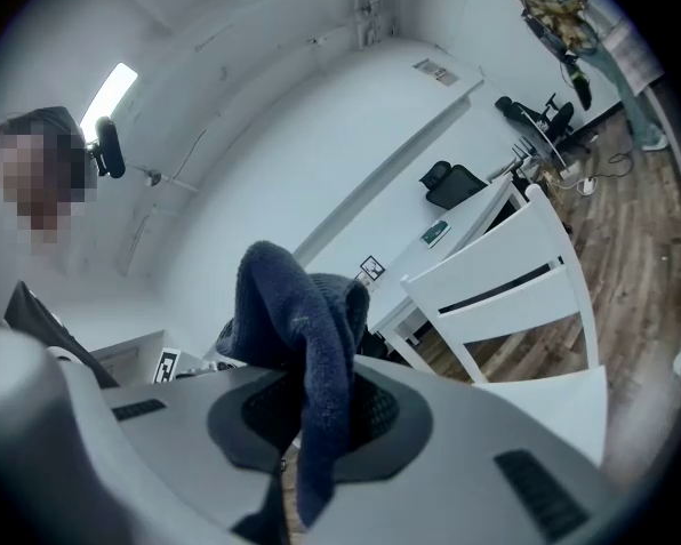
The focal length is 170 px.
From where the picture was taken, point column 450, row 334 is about 0.39 m away.
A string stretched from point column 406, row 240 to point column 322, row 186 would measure 0.92 m.
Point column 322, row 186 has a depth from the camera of 1.49 m.
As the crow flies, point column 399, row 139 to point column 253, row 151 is 1.52 m.
